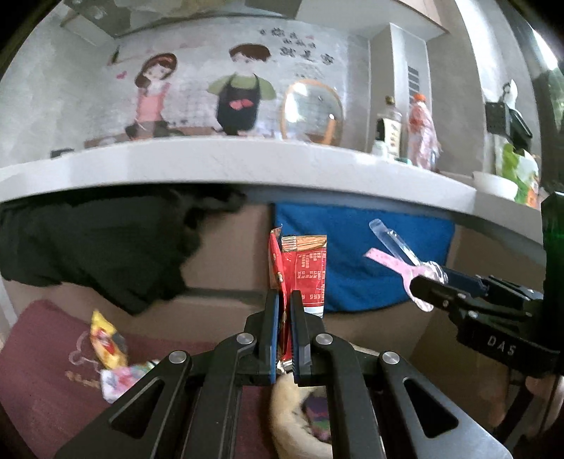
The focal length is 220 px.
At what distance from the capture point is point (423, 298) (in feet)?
0.41

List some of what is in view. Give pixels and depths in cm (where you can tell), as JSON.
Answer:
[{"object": "snack wrapper", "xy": [303, 275], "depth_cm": 12.4}, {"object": "mat", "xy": [46, 371]}]

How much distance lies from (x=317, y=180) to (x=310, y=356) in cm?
20.8

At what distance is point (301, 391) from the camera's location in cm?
26.0

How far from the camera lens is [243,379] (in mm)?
62

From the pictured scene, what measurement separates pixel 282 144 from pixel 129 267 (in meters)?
0.24

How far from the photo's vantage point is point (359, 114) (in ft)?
2.42

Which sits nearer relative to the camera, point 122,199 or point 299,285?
point 299,285

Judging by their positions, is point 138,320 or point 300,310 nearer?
point 300,310

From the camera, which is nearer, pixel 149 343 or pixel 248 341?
pixel 248 341

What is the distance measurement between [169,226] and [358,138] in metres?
0.80

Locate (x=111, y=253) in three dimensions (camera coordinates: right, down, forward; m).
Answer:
(-0.226, 0.019, 0.219)

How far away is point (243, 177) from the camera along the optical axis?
23.1 cm

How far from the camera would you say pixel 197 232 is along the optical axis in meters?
0.24

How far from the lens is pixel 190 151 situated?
8.33 inches

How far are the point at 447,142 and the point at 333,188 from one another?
653 mm

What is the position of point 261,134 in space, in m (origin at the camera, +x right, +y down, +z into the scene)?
(-0.078, -0.380, 0.729)

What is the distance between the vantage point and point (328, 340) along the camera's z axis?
0.07 m
